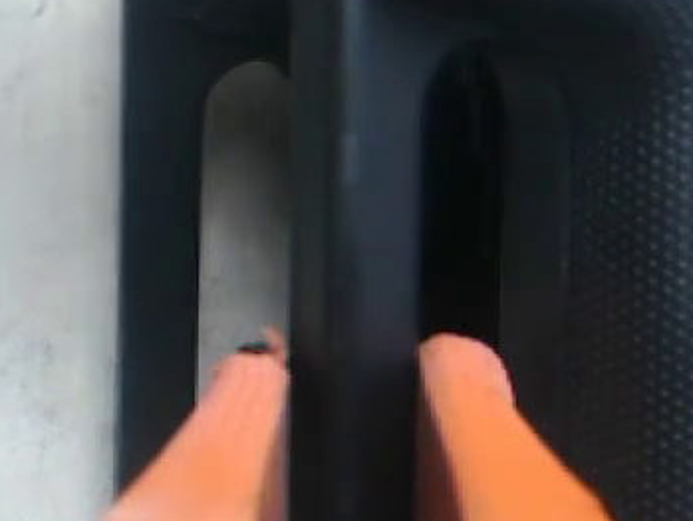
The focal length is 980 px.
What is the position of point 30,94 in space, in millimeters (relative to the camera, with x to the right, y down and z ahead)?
(-61, -32, 187)

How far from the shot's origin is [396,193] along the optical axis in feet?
0.343

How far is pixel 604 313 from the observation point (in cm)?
12.2

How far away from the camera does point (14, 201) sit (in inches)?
7.44

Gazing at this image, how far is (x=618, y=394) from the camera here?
0.122 meters

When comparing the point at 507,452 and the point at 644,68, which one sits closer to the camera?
the point at 507,452

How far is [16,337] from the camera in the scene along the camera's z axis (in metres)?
0.192

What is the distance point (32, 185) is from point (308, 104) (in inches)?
4.00

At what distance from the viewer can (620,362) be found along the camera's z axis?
0.122 metres

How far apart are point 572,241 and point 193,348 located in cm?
9.5

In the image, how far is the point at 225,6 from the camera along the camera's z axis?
0.177 m

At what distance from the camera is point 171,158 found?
0.188m

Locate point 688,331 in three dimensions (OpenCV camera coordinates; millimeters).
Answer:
(42, 8, 121)

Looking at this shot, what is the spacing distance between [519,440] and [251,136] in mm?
114

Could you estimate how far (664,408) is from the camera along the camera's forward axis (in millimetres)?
122

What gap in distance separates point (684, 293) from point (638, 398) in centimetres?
1.4

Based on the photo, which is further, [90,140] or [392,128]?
[90,140]

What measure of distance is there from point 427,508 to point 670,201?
0.055 metres

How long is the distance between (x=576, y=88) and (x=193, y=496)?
0.068 m

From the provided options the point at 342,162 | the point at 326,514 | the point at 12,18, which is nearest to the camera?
the point at 326,514

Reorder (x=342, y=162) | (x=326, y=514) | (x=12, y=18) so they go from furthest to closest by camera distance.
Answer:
(x=12, y=18)
(x=342, y=162)
(x=326, y=514)

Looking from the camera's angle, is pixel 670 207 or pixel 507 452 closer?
pixel 507 452

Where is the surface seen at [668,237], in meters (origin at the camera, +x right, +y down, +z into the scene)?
(0.039, -0.003, 0.119)
